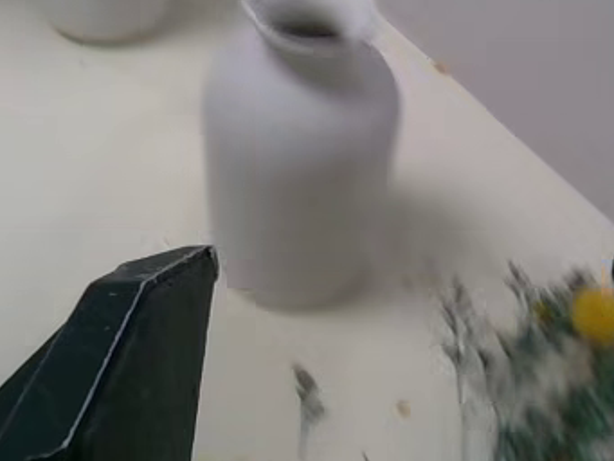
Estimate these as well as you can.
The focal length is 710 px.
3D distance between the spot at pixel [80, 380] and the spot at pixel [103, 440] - 0.2 inches
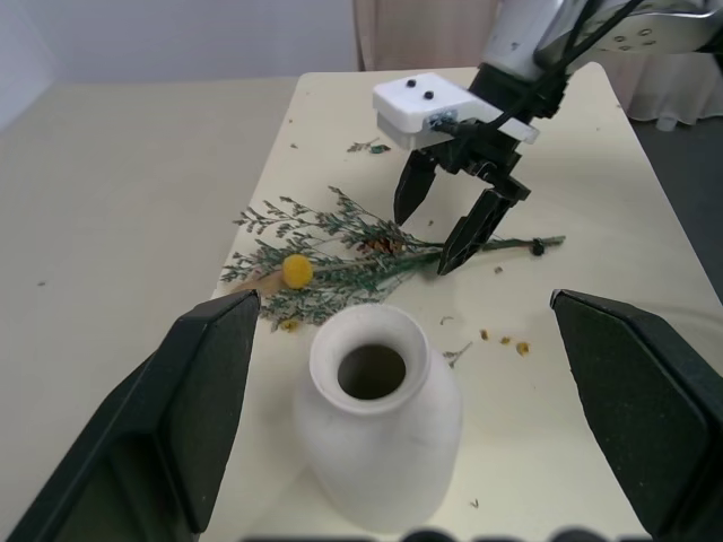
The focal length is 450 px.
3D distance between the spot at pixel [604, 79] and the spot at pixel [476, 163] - 13.8 inches
